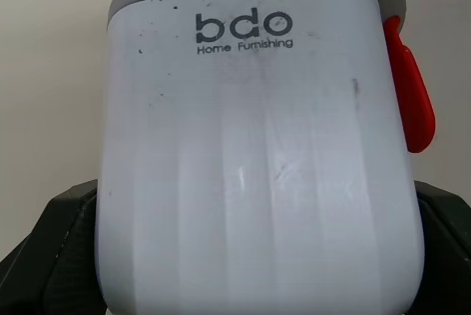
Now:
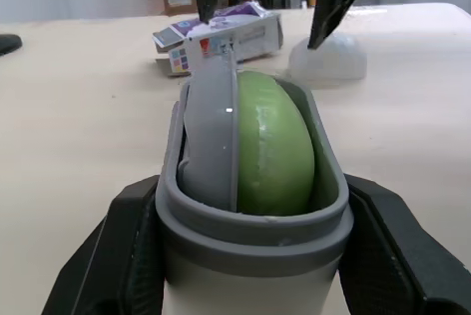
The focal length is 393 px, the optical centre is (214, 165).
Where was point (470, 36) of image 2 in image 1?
out of view
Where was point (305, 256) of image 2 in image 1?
on the gripper
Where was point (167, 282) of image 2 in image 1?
on the gripper
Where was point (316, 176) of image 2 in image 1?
on the gripper
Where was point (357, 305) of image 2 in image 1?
on the gripper
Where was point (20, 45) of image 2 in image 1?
out of view
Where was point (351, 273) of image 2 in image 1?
on the gripper
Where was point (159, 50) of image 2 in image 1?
out of view
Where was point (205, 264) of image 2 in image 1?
on the gripper
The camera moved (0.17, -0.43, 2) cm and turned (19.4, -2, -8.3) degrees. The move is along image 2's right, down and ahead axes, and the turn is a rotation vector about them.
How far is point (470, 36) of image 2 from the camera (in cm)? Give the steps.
In image 1: out of view, so can't triangulate
Depth ≈ 40.5 cm
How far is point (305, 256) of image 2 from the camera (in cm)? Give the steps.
In image 1: it moves with the camera, so can't triangulate
Depth ≈ 7.0 cm
